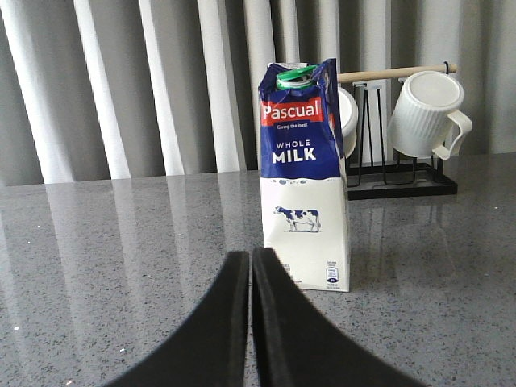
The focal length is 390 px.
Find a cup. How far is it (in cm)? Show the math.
Position in the image: (425, 116)
Opposite edges: (419, 156), (448, 76)
Apparent size = √((448 − 419)² + (156 − 76)²) = 85 px
Actual size ≈ 11.7 cm
Distance from the camera = focal length × actual size ÷ apparent size = 390 × 11.7 ÷ 85 = 53.7 cm
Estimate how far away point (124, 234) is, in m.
0.537
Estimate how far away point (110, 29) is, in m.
0.746
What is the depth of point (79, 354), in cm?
31.0
